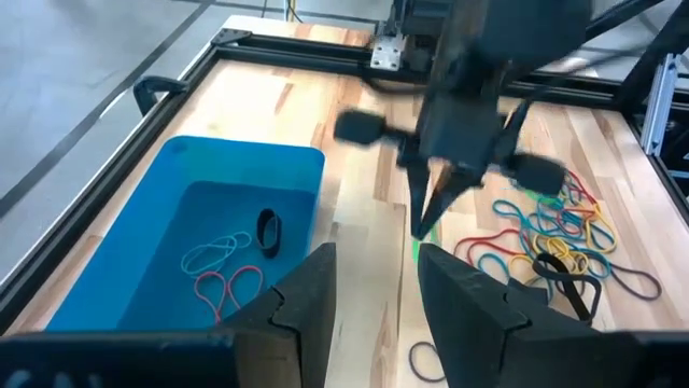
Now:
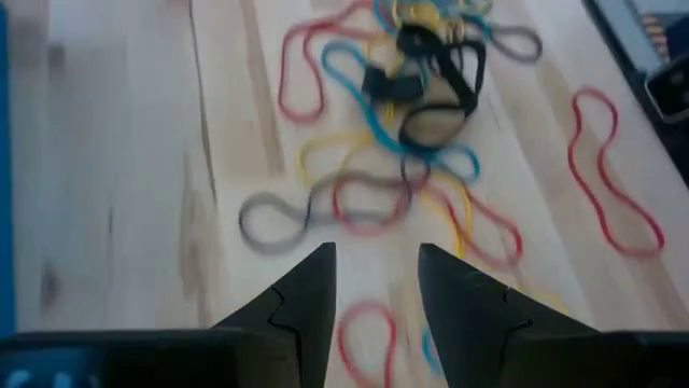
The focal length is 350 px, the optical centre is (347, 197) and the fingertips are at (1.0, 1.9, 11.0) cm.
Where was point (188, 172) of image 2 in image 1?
[386, 312]
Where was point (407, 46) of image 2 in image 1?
[540, 269]
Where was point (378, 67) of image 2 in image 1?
[517, 276]
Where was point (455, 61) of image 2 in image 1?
[578, 287]
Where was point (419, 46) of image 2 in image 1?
[549, 270]
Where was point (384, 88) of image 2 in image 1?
[519, 293]
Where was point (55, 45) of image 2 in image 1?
[335, 223]
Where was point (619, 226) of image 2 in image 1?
out of view
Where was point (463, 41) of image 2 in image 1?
[586, 272]
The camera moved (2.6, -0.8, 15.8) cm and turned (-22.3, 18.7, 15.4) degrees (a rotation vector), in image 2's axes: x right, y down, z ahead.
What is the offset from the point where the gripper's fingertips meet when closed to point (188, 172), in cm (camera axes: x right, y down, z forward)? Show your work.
Match in image 1: (386, 312)
Lens distortion: small
Without the rotation = (386, 312) rotated by (22.3, -18.7, -15.4) degrees = (281, 174)
Shift in x = 281 - 188 = 93 px
Pixels from centre = 281 - 347 = -66 px
Depth = (focal length * move right - pixels from centre * move ahead) / shift = (350 * 2.6 - (-66) * 15.8) / 93 = (910 - (-1042.8)) / 93 = 1952.8 / 93 = 21.0 cm
Right of the camera = (x - centre x) * depth / focal length = (188 - 347) * 21.0 / 350 = -9.5 cm
Down from the camera = (y - centre y) * depth / focal length = (172 - 197) * 21.0 / 350 = -1.5 cm
Offset = (right, down, depth) - fingertips = (-9.5, -1.5, 21.0) - (1.0, 1.9, 11.0) = (-10.5, -3.4, 10.0) cm
Between the fingers? no
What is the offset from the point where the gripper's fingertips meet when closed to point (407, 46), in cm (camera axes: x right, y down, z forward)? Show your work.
Match in image 1: (540, 269)
Lens distortion: small
Without the rotation = (540, 269) rotated by (22.3, -18.7, -15.4) degrees = (405, 96)
Shift in y = 96 - 46 = 50 px
Pixels from centre = 96 - 197 = -101 px
Depth = (focal length * move down - pixels from centre * move ahead) / shift = (350 * (-0.8) - (-101) * 15.8) / 50 = (-280 - (-1595.8)) / 50 = 1315.8 / 50 = 26.3 cm
Right of the camera = (x - centre x) * depth / focal length = (407 - 347) * 26.3 / 350 = 4.5 cm
Down from the camera = (y - centre y) * depth / focal length = (46 - 197) * 26.3 / 350 = -11.3 cm
Offset = (right, down, depth) - fingertips = (4.5, -11.3, 26.3) - (1.0, 1.9, 11.0) = (3.5, -13.2, 15.3) cm
Between the fingers? no
